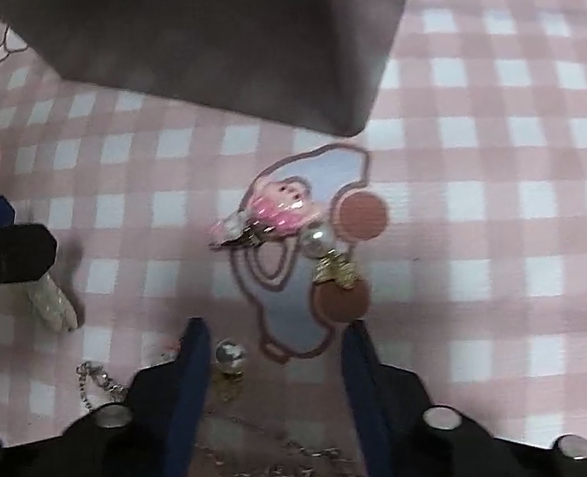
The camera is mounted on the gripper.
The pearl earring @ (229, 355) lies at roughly 134 mm from the camera.
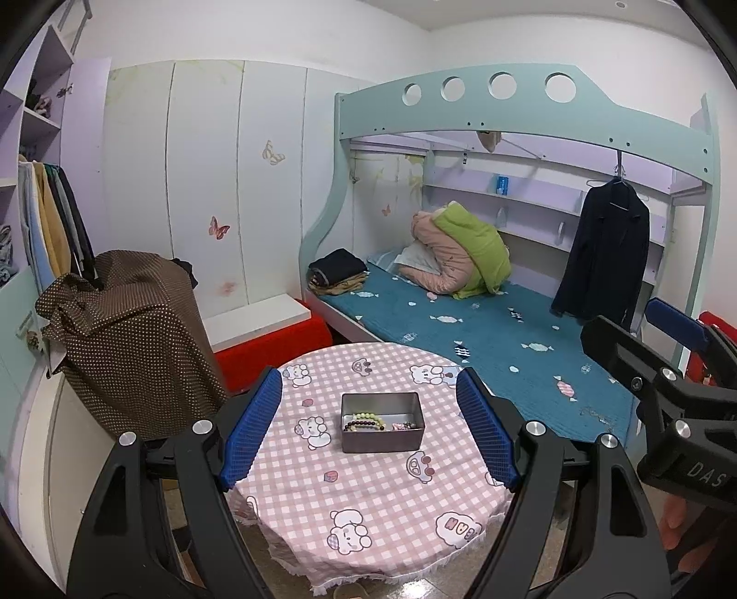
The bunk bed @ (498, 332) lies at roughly 1320 mm from the camera.
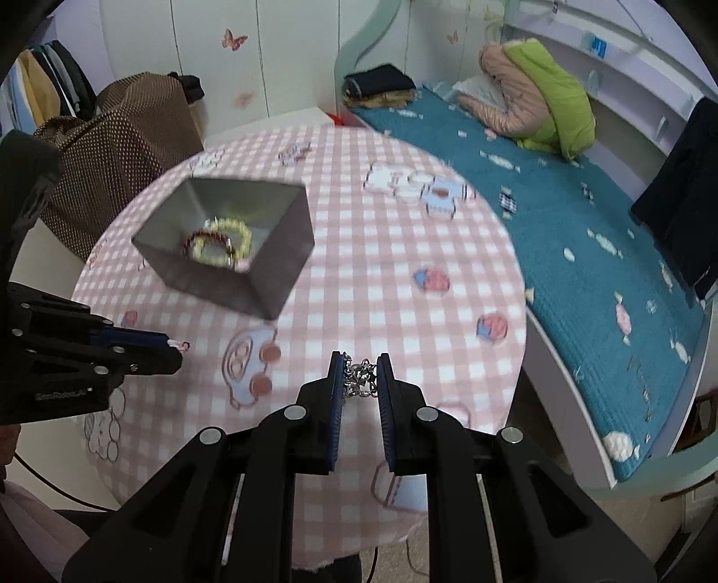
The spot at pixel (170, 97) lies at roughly 597 mm from the camera.
